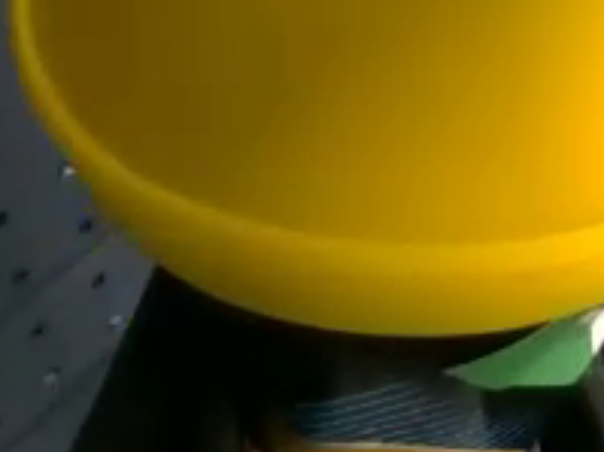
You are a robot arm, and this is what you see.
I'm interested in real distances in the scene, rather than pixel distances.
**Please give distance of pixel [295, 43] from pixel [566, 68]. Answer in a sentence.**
The 3D distance between pixel [295, 43] and pixel [566, 68] comes to 2 cm.

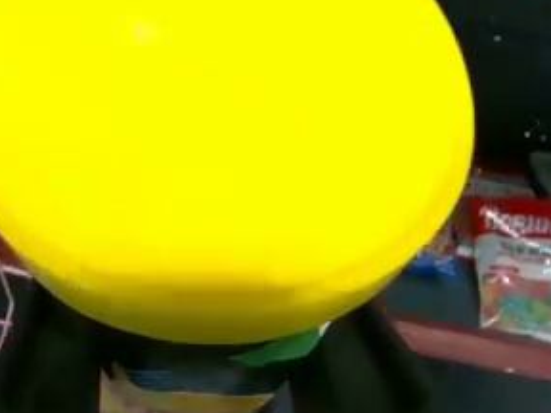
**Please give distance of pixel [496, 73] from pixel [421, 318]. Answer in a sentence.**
The 3D distance between pixel [496, 73] and pixel [421, 318] comes to 33 cm.

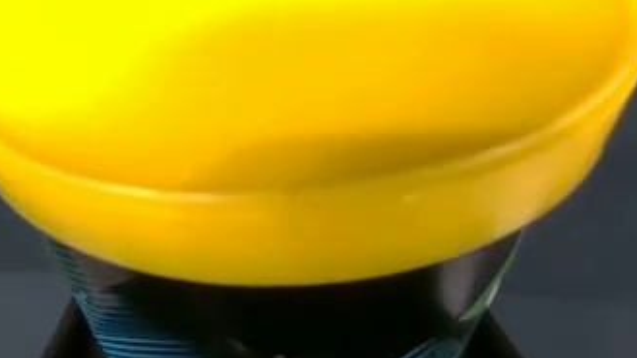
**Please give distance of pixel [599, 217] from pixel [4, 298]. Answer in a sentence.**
The 3D distance between pixel [599, 217] and pixel [4, 298] comes to 29 cm.

